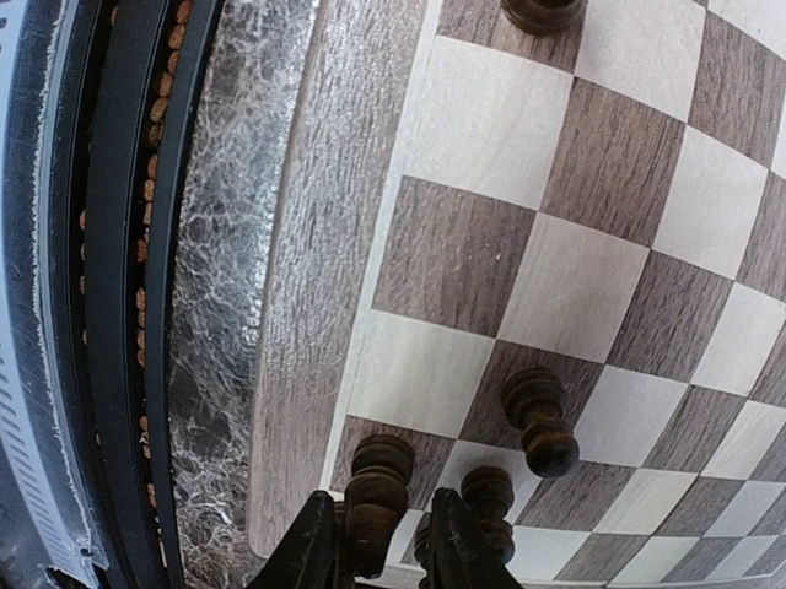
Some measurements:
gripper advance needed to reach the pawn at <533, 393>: 9 mm
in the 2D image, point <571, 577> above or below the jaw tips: below
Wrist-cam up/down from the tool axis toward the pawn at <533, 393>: up
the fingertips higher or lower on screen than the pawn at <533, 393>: lower
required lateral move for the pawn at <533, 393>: right
